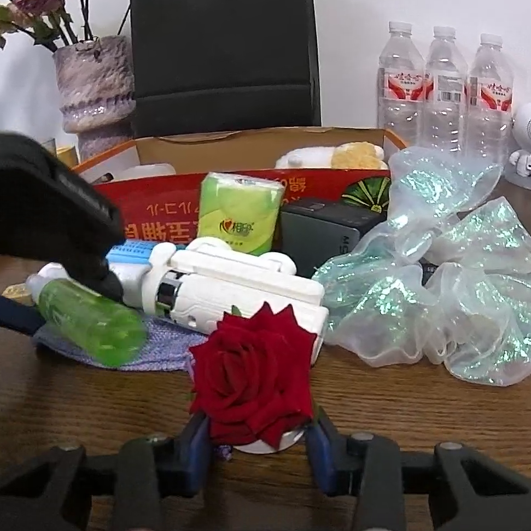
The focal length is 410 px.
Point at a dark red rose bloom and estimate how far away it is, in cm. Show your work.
Pixel: (251, 371)
Edges: (250, 443), (252, 315)
Apparent size = √((252 − 250)² + (443 − 315)²) = 128 px
Real size ≈ 4.2 cm
Distance from the camera = focal length × real size / apparent size = 410 × 4.2 / 128 = 13.5 cm
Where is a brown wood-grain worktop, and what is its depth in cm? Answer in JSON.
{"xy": [506, 450], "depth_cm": 15.1}
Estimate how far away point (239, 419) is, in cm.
12.1
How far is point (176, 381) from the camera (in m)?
0.207
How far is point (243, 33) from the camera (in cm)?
42.8
